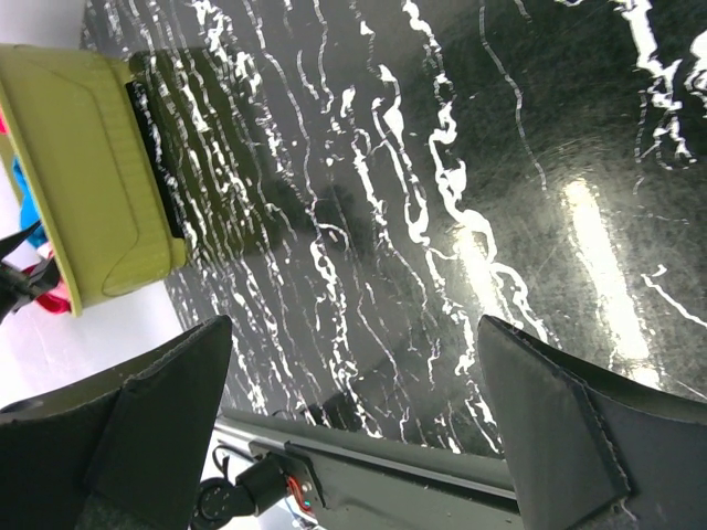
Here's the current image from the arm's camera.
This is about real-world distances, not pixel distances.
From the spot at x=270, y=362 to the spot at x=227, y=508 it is twenty centimetres.
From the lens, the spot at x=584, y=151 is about twenty-one centimetres away.
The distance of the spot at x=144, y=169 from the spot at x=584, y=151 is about sixty centimetres.
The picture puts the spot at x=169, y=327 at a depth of eighty-five centimetres.
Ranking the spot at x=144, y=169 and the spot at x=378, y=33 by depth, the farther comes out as the spot at x=144, y=169.
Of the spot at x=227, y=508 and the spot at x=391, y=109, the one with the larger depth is the spot at x=227, y=508.
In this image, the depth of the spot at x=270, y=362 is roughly fifty-seven centimetres.
